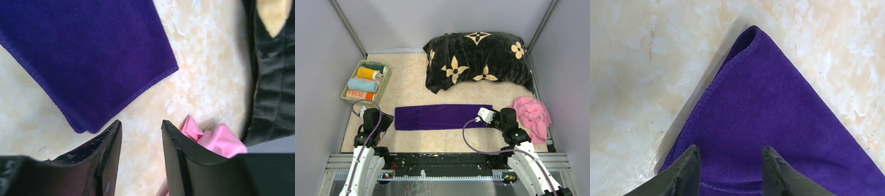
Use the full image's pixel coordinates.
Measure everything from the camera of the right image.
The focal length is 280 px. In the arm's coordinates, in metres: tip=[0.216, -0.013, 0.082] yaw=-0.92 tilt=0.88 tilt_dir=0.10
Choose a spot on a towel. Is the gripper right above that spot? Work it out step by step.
Towel: pixel (774, 110)
Spot straight below the gripper: (681, 130)
Gap right in the image: about 0.089 m
Gap up in the image: about 0.009 m
Image right, in the arm's axes = (cos(yaw), sin(yaw)) = (cos(-0.92), sin(-0.92)) = (0.606, -0.796)
Image up, in the arm's axes = (-sin(yaw), cos(yaw)) = (0.796, 0.606)
Move = gap right * image right + gap up * image up = 0.089 * (0.606, -0.796) + 0.009 * (0.796, 0.606) = (0.061, -0.065) m
New position = tip + move = (0.216, -0.013) + (0.061, -0.065) = (0.277, -0.078) m
Distance to move = sqrt(0.061^2 + (-0.065)^2) = 0.089 m
Lined up (within 0.02 m)? 0.089 >= 0.02, so no
